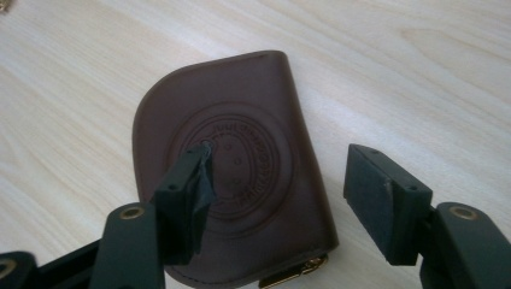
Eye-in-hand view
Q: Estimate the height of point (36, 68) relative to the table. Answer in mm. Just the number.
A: 0
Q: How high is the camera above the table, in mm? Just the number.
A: 145
